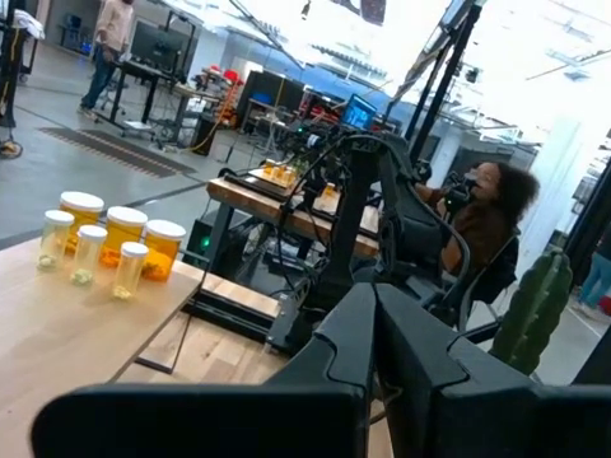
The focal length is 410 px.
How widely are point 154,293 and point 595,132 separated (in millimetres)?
5287

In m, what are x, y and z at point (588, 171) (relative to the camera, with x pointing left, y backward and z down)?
(-3.236, -4.411, -0.664)

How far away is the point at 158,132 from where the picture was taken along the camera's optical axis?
18.828ft

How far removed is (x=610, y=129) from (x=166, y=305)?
5302 mm

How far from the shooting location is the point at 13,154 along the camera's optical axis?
3.660 meters

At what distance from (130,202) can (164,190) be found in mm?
636

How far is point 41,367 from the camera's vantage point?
1.105 feet

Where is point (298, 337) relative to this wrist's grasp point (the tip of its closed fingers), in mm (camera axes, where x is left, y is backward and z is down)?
(31, -625, 173)

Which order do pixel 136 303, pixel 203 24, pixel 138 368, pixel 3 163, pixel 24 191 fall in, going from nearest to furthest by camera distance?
pixel 136 303 → pixel 138 368 → pixel 24 191 → pixel 3 163 → pixel 203 24

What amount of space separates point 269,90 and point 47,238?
16.669 ft

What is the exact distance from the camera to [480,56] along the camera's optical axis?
4.656m

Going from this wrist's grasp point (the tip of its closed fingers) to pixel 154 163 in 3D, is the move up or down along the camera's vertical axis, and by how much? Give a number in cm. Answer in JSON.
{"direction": "up", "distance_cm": 76.5}

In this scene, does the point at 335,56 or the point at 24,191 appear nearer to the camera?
the point at 24,191

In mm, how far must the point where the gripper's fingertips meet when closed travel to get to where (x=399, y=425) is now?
35

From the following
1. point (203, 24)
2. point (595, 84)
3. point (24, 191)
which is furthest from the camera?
point (203, 24)

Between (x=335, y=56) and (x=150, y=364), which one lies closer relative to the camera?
(x=150, y=364)

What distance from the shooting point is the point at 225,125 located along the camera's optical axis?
5632 mm

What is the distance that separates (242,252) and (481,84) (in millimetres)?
3786

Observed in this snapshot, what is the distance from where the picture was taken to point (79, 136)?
4753mm

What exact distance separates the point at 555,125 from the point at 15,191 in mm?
5224

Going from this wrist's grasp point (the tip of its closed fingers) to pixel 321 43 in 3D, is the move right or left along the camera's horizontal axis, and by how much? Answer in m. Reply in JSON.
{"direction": "right", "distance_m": 0.181}

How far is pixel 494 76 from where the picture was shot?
15.352 feet

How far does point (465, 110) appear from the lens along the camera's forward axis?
4.893 metres

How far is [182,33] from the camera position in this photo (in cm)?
525.0

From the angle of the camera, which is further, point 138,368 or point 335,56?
point 335,56

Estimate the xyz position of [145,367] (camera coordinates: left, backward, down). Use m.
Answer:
(0.220, -0.591, 0.192)

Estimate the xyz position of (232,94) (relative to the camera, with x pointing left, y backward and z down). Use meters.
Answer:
(0.921, -5.379, -1.716)
